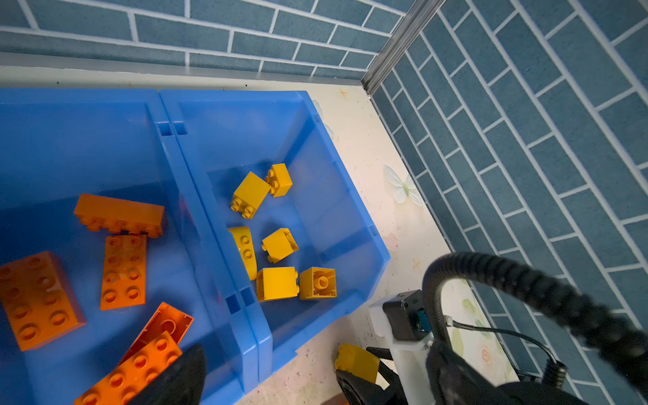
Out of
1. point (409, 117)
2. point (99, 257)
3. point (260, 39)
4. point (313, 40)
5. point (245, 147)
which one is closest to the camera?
point (99, 257)

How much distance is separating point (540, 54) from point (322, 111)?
1.170 ft

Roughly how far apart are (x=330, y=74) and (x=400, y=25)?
0.572ft

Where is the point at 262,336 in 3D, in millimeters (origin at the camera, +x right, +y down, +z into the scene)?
(-37, 75, 153)

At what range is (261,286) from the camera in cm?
25.6

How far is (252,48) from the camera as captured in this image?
1.263 ft

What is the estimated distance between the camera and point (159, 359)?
186 mm

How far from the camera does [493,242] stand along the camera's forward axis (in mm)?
490

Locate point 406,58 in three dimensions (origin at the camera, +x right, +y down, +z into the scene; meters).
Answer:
(0.199, -0.329, 0.505)

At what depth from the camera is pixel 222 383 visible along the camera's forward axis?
18.9 centimetres

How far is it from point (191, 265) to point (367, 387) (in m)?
0.217

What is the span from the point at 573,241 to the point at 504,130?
215 mm

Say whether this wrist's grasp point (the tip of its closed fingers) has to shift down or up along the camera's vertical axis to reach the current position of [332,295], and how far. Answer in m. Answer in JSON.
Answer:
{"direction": "down", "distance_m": 0.039}

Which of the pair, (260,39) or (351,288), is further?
(260,39)

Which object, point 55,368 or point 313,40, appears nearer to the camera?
point 55,368

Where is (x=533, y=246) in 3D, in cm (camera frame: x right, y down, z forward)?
(42.2, 5.4, 44.0)

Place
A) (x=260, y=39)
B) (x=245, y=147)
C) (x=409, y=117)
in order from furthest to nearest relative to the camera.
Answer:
1. (x=409, y=117)
2. (x=260, y=39)
3. (x=245, y=147)

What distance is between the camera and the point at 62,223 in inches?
8.23

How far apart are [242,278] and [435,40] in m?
0.556

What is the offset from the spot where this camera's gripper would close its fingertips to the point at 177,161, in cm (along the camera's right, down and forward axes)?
(-10.5, -9.0, 7.6)

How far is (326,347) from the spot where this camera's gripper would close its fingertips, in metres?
0.220

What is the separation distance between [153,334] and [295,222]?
0.623 ft

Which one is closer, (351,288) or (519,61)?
(351,288)

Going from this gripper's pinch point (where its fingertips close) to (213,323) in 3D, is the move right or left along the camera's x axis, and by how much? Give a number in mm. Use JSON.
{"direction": "left", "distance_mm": 101}

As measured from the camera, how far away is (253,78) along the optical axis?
0.392 meters

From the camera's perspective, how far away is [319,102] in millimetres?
450

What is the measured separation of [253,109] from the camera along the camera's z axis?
231mm
